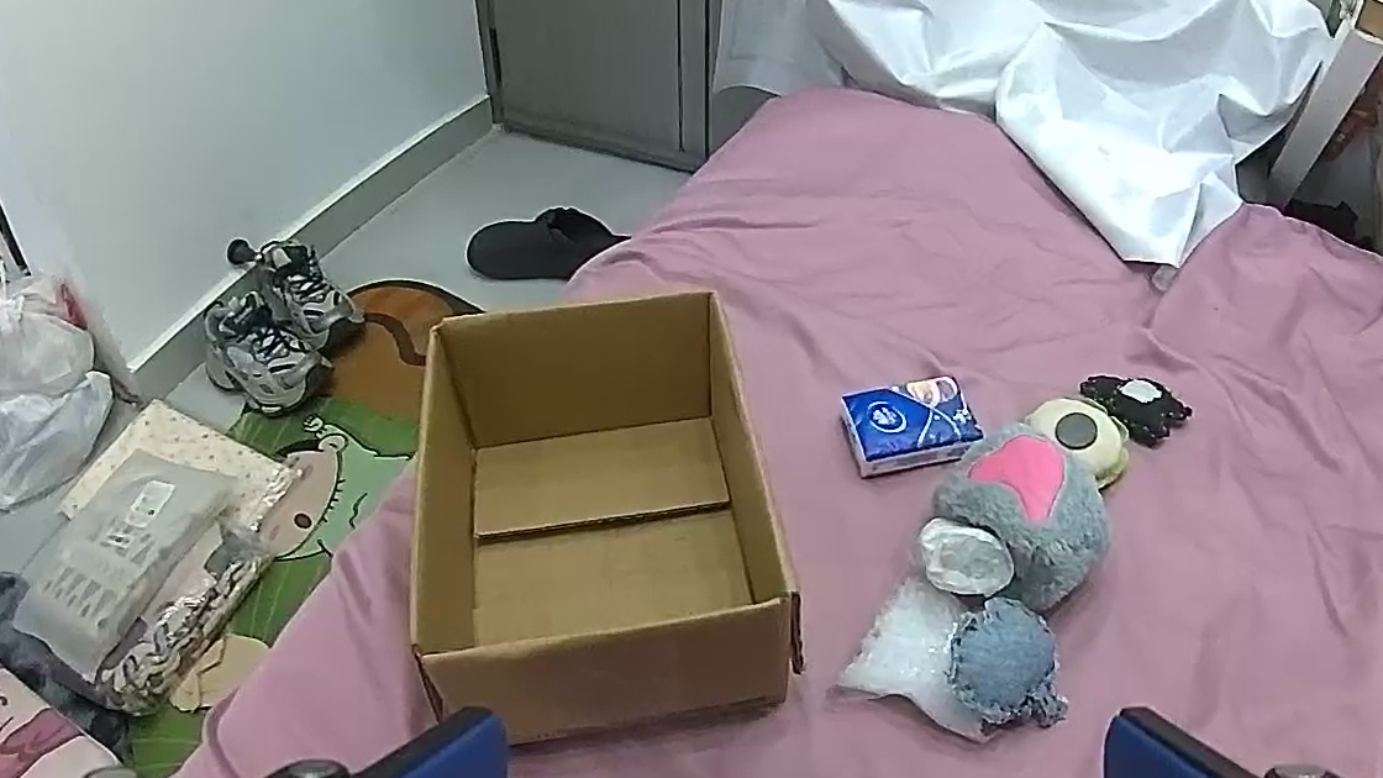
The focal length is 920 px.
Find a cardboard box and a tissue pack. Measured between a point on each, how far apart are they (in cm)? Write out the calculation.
Cardboard box: pixel (598, 536), depth ≈ 47.3 cm
Tissue pack: pixel (909, 422), depth ≈ 51.0 cm
Gap across the image ≈ 17.7 cm
Depth gap = 51.0 - 47.3 = 3.7 cm
Distance = √(gap across the image² + depth gap²) = √(17.7² + 3.7²) = 18.1 cm
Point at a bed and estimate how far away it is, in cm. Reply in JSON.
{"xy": [1373, 536], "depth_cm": 47.6}
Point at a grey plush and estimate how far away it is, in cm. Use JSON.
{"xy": [1023, 519], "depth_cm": 41.1}
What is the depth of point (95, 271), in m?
0.983
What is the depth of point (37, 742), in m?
0.697
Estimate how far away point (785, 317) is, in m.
0.580
